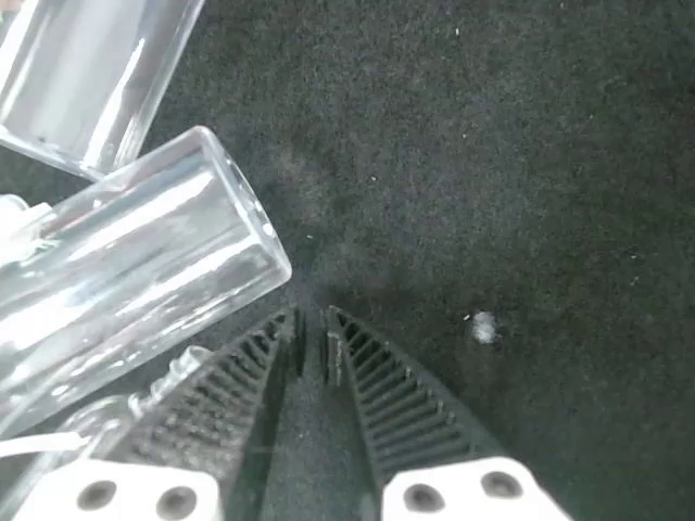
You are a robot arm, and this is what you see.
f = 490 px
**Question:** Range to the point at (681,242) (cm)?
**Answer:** about 13.6 cm

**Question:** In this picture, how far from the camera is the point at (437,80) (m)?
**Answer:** about 0.140 m

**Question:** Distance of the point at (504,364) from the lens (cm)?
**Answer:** about 13.8 cm

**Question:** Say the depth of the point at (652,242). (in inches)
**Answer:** about 5.4 in

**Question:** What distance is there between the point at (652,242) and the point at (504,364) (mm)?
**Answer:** about 52 mm

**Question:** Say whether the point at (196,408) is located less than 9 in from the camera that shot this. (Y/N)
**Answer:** Y

